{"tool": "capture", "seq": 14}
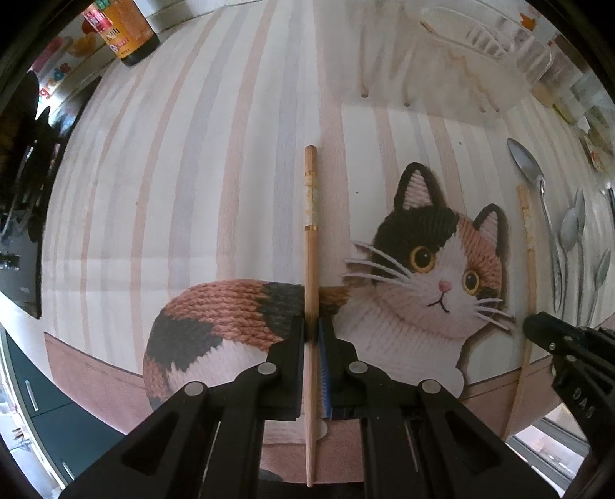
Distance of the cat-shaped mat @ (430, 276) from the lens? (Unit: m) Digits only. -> 0.126
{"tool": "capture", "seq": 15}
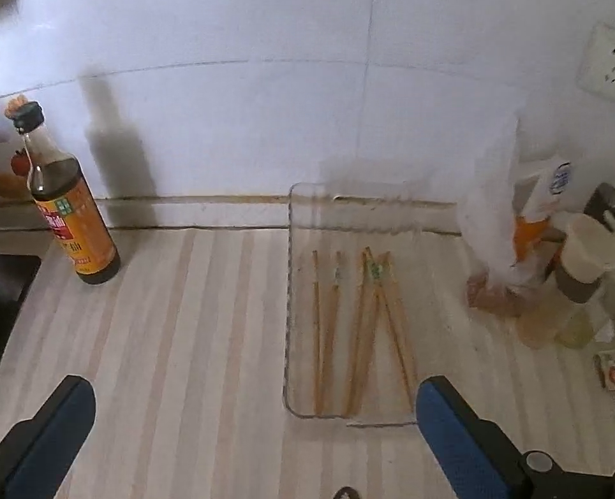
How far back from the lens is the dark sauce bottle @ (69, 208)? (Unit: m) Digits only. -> 0.351
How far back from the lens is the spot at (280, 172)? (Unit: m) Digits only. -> 0.469
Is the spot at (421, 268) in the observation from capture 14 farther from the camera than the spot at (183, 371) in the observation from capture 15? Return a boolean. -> False
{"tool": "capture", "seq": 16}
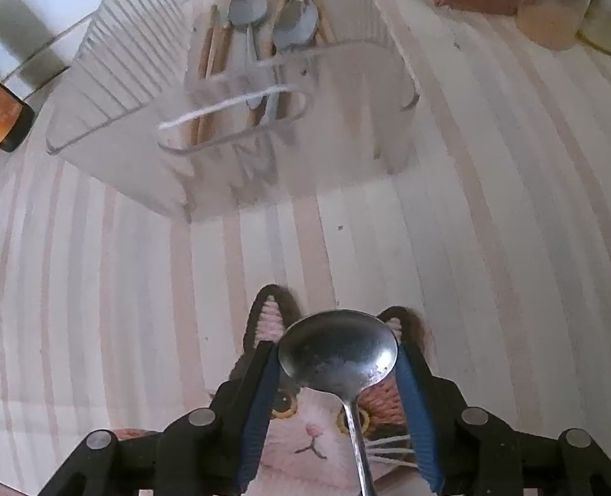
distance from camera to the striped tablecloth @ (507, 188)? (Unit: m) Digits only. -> 0.179
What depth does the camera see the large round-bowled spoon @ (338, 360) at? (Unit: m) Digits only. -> 0.107
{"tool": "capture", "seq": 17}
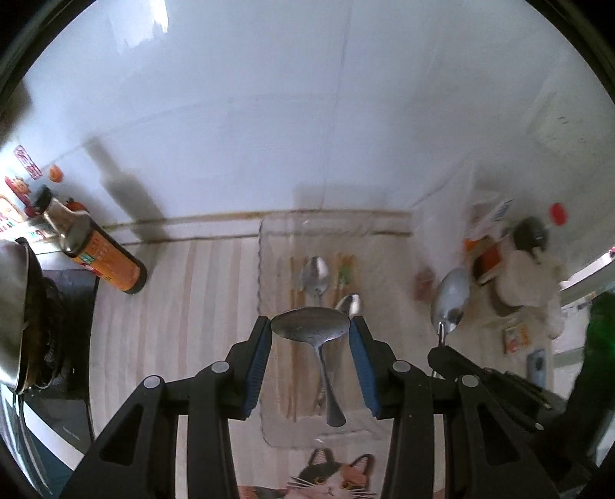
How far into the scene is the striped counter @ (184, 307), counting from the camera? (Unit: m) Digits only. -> 0.319
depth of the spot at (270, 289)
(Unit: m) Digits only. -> 0.340
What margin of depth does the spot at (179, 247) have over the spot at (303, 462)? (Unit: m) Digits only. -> 0.123
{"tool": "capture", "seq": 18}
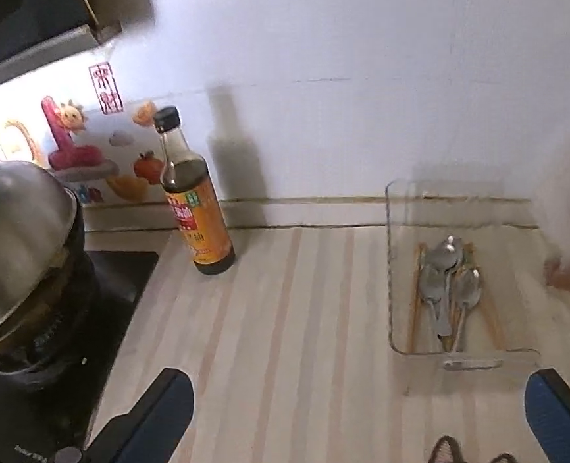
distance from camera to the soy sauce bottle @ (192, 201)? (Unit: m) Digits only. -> 0.493
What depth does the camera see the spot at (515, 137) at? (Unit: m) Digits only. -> 0.467
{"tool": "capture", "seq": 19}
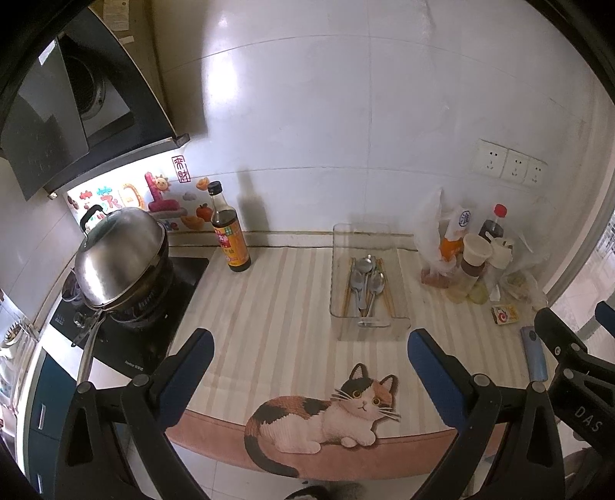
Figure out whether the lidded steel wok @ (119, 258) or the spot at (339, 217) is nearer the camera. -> lidded steel wok @ (119, 258)
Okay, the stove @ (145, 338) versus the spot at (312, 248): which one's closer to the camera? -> stove @ (145, 338)
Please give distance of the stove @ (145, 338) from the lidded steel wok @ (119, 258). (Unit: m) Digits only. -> 0.212
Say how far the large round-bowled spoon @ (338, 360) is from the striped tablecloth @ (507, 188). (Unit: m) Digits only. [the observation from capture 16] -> 0.146
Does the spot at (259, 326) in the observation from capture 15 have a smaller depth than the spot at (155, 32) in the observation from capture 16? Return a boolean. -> False
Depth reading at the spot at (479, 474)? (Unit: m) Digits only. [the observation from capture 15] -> 0.072
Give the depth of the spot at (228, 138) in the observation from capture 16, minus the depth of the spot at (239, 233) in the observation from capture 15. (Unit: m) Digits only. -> -0.377
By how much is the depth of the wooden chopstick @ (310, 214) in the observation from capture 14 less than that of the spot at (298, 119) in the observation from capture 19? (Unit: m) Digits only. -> 0.288
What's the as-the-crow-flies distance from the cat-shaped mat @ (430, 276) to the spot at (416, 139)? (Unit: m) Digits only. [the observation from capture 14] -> 0.095
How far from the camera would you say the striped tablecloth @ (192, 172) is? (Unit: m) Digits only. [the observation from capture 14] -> 0.141
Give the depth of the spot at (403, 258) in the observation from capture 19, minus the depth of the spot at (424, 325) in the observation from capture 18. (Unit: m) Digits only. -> 0.141
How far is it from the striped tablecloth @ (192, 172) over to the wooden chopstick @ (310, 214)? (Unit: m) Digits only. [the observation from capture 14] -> 0.090
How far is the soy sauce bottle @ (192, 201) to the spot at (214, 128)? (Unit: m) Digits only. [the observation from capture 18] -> 0.120
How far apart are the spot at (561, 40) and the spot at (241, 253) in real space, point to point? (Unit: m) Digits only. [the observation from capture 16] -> 0.292
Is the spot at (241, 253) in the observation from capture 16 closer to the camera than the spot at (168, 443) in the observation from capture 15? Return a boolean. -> True
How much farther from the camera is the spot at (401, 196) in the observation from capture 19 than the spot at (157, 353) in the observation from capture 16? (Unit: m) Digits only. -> 0.328
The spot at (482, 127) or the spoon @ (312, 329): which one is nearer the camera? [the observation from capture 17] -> spoon @ (312, 329)
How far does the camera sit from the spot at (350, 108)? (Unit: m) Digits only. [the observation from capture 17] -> 0.190
